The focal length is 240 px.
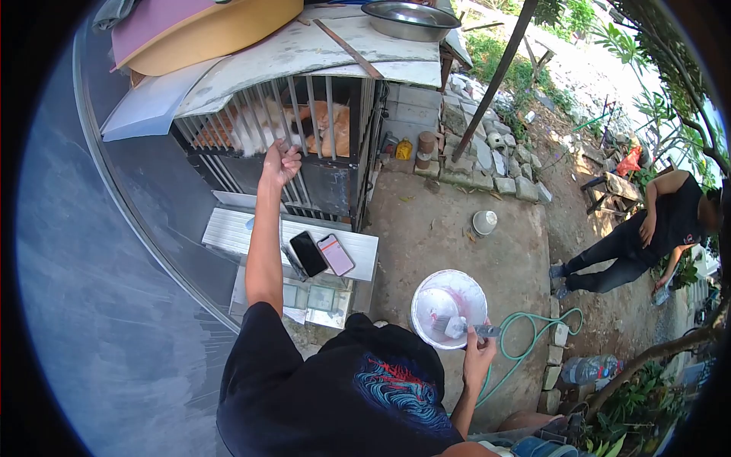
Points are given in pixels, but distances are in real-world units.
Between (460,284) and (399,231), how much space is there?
109.2 cm

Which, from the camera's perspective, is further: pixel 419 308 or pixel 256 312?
pixel 419 308

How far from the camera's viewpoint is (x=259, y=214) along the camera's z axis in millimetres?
423

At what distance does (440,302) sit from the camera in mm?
606

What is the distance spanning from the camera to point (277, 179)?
1.480 feet

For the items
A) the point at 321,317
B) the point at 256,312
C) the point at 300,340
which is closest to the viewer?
the point at 256,312

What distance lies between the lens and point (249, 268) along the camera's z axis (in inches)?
14.93

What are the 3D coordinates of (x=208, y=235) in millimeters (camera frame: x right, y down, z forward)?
(-691, 14, 779)

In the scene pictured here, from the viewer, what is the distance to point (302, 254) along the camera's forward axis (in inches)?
46.54

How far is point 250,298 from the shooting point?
14.05 inches

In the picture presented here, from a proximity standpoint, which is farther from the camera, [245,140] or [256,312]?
[245,140]

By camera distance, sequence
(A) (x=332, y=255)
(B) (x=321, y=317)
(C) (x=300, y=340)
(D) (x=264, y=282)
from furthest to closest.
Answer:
(C) (x=300, y=340) → (B) (x=321, y=317) → (A) (x=332, y=255) → (D) (x=264, y=282)

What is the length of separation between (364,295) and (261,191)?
3.426 feet

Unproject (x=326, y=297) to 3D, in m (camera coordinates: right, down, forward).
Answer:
(-0.234, 0.303, 1.034)

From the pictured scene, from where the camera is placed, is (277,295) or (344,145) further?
(344,145)

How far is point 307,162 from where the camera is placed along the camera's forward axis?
1.878 feet

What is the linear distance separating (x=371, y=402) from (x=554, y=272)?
1935 mm

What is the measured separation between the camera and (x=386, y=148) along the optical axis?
66.20 inches

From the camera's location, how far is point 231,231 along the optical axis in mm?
806

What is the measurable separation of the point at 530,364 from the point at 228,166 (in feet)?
6.962

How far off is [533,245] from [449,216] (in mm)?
812

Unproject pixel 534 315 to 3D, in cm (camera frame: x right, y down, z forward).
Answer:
(118.3, 63.1, 140.7)

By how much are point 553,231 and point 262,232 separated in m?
2.296
